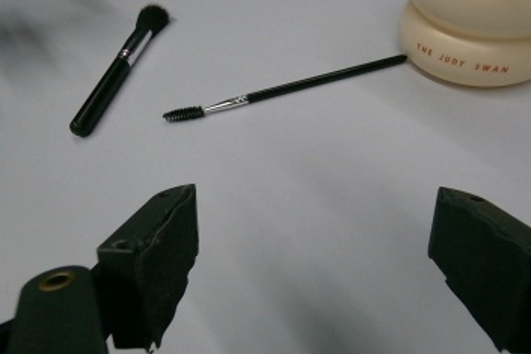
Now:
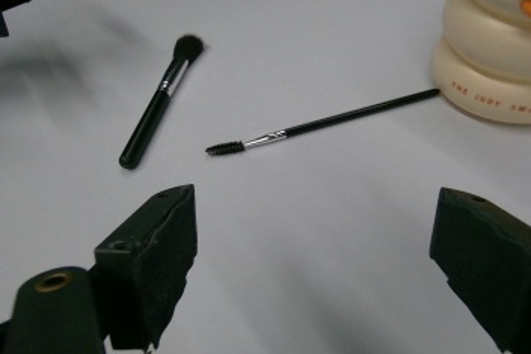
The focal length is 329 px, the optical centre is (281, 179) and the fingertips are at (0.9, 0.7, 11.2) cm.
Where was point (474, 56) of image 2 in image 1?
[440, 15]
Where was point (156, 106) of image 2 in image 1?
[114, 73]
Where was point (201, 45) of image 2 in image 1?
[166, 17]
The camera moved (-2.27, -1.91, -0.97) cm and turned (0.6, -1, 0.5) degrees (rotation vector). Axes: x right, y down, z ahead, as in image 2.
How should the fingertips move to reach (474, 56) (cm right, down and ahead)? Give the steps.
In image 1: (440, 15)
Lens distortion: small
With the camera's turn undone = (440, 15) rotated by (-0.6, 1, -0.5) degrees = (445, 16)
Parallax in y = 16 - 56 = -40 px
Pixels from centre = 16 - 179 = -163 px
Depth = (focal length * move down - pixels from centre * move ahead) / parallax = (329 * (-1.91) - (-163) * (-0.97)) / (-40) = (-628.39 - 158.11) / (-40) = -786.5 / (-40) = 19.7 cm
Right of the camera = (x - centre x) * depth / focal length = (474 - 281) * 19.7 / 329 = 11.6 cm
Down from the camera = (y - centre y) * depth / focal length = (56 - 179) * 19.7 / 329 = -7.4 cm
Offset = (right, down, depth) - fingertips = (11.6, -7.4, 19.7) - (0.9, 0.7, 11.2) = (10.7, -8.1, 8.5) cm
Between the fingers? no
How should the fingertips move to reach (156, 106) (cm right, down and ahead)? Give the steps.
In image 1: (114, 73)
Lens distortion: small
With the camera's turn undone = (114, 73) rotated by (-0.6, 1, -0.5) degrees = (121, 79)
Parallax in x = 121 - 156 = -35 px
Pixels from centre = 121 - 281 = -160 px
Depth = (focal length * move right - pixels from centre * move ahead) / parallax = (329 * (-2.27) - (-160) * (-0.97)) / (-35) = (-746.83 - 155.2) / (-35) = -902.03 / (-35) = 25.8 cm
Right of the camera = (x - centre x) * depth / focal length = (156 - 281) * 25.8 / 329 = -9.8 cm
Down from the camera = (y - centre y) * depth / focal length = (106 - 179) * 25.8 / 329 = -5.7 cm
Offset = (right, down, depth) - fingertips = (-9.8, -5.7, 25.8) - (0.9, 0.7, 11.2) = (-10.7, -6.4, 14.6) cm
Between the fingers? no
